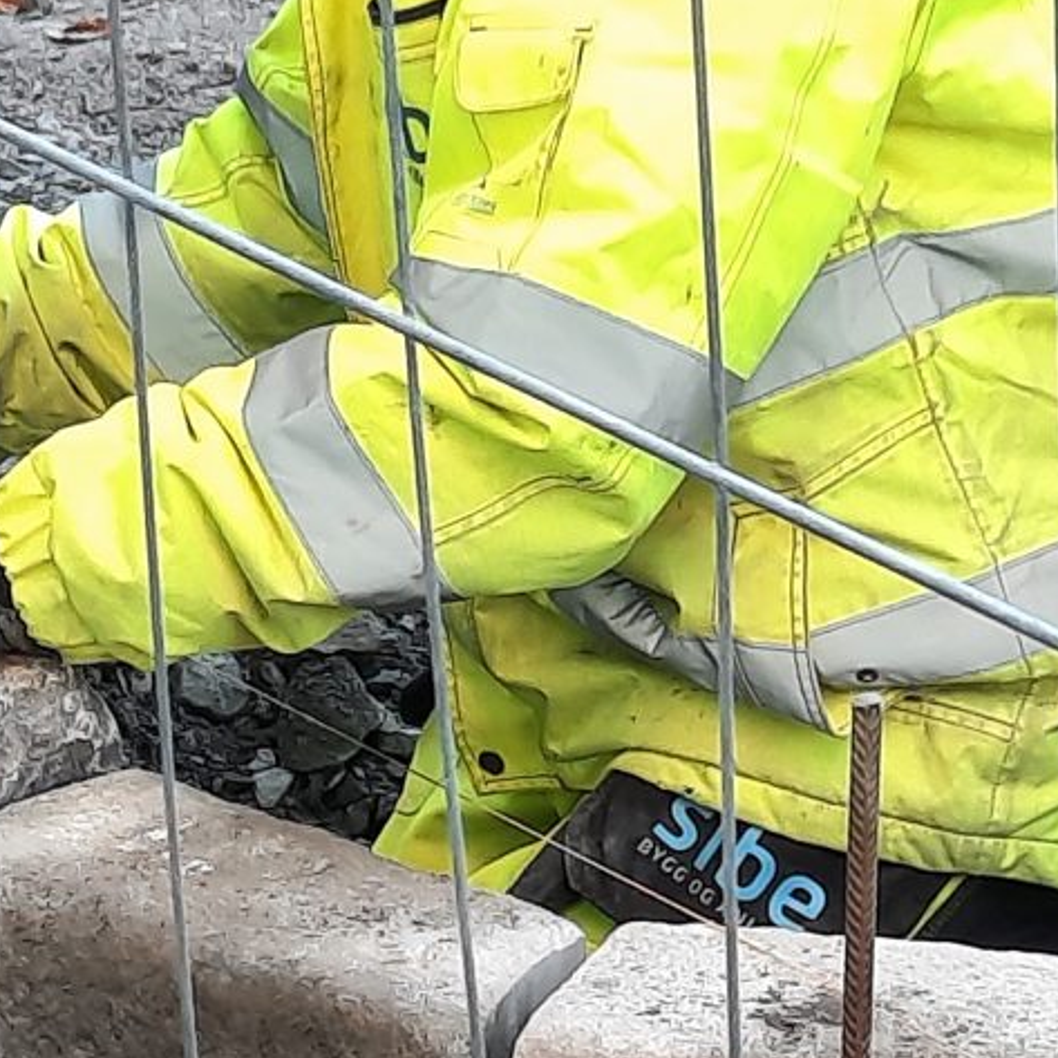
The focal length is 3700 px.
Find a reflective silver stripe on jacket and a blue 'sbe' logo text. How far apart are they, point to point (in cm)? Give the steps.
Reflective silver stripe on jacket: pixel (956, 631), depth: about 218.5 cm
Blue 'sbe' logo text: pixel (750, 864), depth: about 228.9 cm
Difference across the image: about 18.2 cm
Depth difference = 228.9 - 218.5 = 10.4 cm
Straight-line distance = sqrt(difference across the image^2 + depth difference^2) = sqrt(18.2^2 + 10.4^2) = 21.0 cm
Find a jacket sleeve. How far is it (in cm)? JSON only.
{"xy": [77, 296], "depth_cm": 260.1}
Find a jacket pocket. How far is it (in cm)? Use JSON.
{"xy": [499, 128], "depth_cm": 202.4}
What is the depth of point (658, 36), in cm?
195.9
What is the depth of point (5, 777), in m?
2.26
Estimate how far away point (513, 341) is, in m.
1.97
